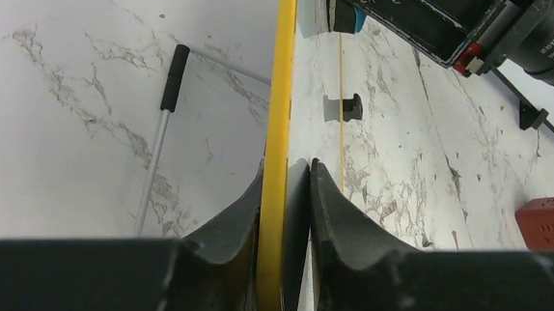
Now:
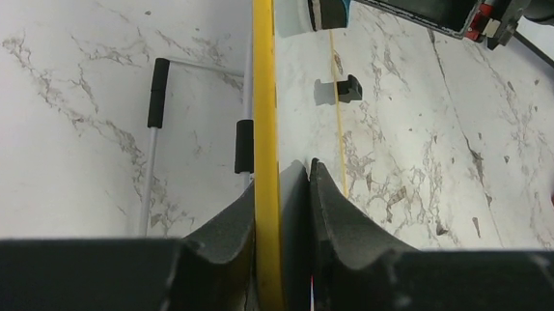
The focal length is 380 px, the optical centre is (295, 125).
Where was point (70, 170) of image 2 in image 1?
[82, 173]
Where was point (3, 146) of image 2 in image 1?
[10, 144]
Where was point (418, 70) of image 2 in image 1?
[406, 91]
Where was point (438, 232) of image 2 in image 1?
[424, 244]
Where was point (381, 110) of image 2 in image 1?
[375, 126]
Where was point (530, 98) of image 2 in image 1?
[497, 123]
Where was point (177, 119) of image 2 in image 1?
[189, 125]
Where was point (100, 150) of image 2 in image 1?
[113, 153]
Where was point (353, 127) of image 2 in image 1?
[351, 142]
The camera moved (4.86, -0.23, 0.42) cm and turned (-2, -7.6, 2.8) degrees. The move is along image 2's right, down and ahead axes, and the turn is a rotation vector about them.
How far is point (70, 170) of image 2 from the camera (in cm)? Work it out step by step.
Match in image 1: (82, 173)
Lens distortion: small
With the camera's turn undone = (82, 173) rotated by (2, 7.6, -2.8) degrees = (147, 166)
Disparity in x = 147 - 70 = 77 px
Pixels from centre = 147 - 295 = -148 px
Depth = (focal length * move right - pixels from centre * move ahead) / disparity = (380 * 4.86 - (-148) * 0.42) / 77 = (1846.8 - (-62.16)) / 77 = 1908.96 / 77 = 24.8 cm
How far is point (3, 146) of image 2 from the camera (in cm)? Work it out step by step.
Match in image 1: (10, 144)
Lens distortion: small
With the camera's turn undone = (10, 144) rotated by (2, 7.6, -2.8) degrees = (83, 141)
Disparity in x = 83 - 3 = 80 px
Pixels from centre = 83 - 295 = -212 px
Depth = (focal length * move right - pixels from centre * move ahead) / disparity = (380 * 4.86 - (-212) * 0.42) / 80 = (1846.8 - (-89.04)) / 80 = 1935.84 / 80 = 24.2 cm
